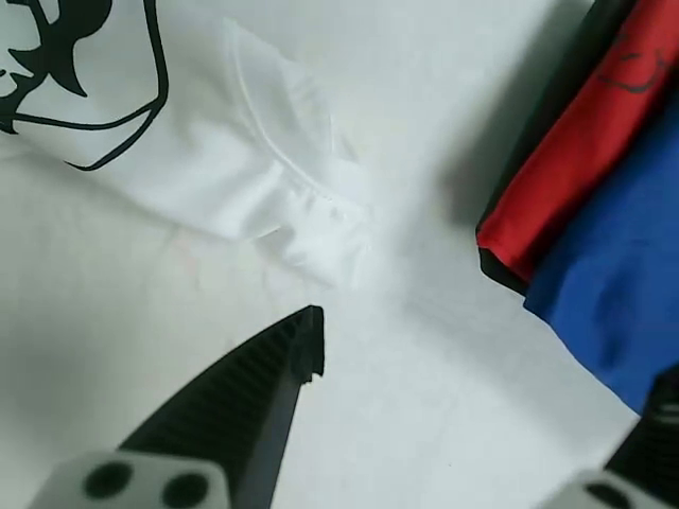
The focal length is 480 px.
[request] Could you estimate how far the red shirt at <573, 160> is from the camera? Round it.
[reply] Looks like 20 cm.
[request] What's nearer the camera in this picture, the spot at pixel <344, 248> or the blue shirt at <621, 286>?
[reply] I'd say the blue shirt at <621, 286>.
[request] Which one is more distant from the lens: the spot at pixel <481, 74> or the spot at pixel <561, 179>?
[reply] I think the spot at pixel <481, 74>.
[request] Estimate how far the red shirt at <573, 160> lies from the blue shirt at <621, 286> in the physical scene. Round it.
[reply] Approximately 5 cm.
